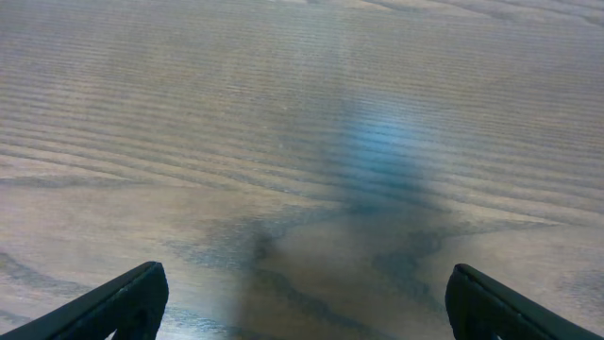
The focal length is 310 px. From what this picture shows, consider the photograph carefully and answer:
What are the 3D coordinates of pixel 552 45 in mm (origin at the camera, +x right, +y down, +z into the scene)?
(201, -101, 246)

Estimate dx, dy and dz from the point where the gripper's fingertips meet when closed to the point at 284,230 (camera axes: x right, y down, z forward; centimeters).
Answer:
(-1.0, 0.2, 8.5)

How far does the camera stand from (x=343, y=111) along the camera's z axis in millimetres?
216

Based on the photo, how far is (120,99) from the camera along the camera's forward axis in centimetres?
21.9

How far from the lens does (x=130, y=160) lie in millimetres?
199

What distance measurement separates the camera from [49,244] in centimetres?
17.6

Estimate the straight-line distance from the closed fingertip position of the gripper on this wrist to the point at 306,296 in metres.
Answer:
0.078

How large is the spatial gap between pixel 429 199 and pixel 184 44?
0.216 meters

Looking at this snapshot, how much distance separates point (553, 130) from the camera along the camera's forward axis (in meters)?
0.210

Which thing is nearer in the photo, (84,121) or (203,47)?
(84,121)

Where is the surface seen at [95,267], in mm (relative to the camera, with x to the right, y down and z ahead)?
(-117, 55, 171)

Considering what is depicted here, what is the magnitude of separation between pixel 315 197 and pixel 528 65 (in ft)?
0.656

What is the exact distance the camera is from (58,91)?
0.222m

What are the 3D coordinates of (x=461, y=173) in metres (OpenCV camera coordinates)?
(0.102, 0.002, 0.196)

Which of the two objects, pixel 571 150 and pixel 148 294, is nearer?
pixel 148 294

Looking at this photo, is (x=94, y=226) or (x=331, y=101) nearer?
(x=94, y=226)

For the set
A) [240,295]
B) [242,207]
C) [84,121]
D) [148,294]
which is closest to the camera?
[148,294]

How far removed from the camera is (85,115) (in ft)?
0.699

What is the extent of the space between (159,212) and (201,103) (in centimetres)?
8.2

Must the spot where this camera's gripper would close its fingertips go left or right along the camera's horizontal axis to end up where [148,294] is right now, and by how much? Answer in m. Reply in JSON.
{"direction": "left", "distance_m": 0.044}

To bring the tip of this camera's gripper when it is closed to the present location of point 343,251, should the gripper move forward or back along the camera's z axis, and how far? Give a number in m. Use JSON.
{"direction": "forward", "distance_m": 0.080}

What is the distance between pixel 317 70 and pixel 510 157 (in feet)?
0.480

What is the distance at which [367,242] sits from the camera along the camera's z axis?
177 mm

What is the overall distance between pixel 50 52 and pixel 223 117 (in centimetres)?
15.5

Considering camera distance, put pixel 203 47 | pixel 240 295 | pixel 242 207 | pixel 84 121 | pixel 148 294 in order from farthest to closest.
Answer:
pixel 203 47 → pixel 84 121 → pixel 242 207 → pixel 240 295 → pixel 148 294

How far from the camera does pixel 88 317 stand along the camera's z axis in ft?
0.209

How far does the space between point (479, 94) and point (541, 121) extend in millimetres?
45
